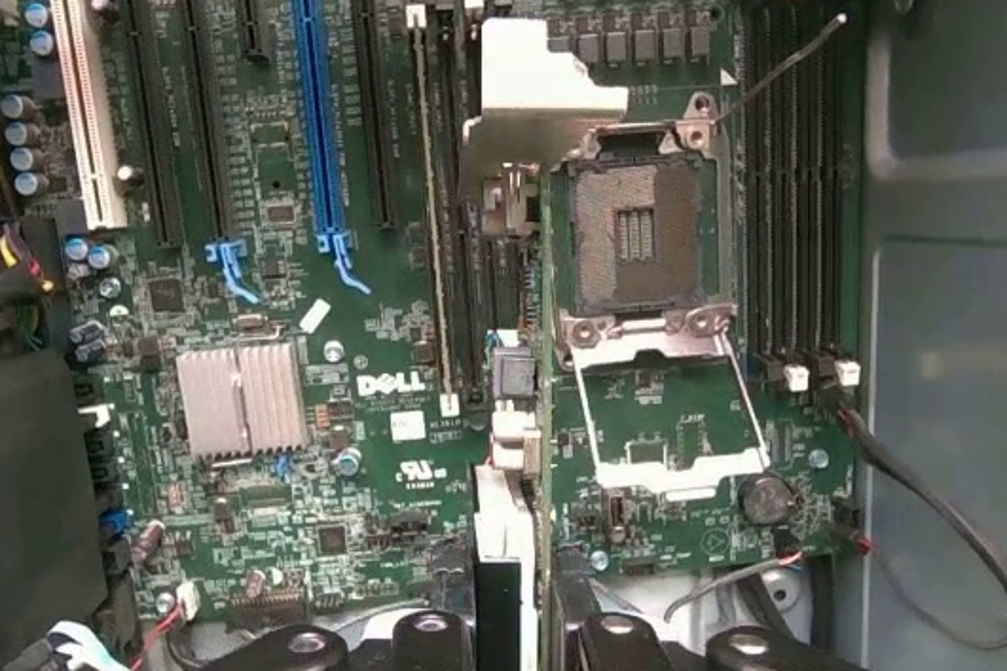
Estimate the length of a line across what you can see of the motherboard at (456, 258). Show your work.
Actual size: about 30.4 cm
Endpoints: (65, 258), (856, 258)
Size in pixels = 856 - 65 = 791 px
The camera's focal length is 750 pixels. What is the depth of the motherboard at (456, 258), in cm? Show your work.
Depth = focal length * actual size / size in pixels = 750 * 30.4 / 791 = 28.8 cm
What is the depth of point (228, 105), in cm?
27.5
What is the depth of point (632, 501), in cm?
31.2
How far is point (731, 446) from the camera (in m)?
0.309
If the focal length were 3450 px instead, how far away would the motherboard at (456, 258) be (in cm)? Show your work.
Depth = focal length * actual size / size in pixels = 3450 * 30.4 / 791 = 132.6 cm
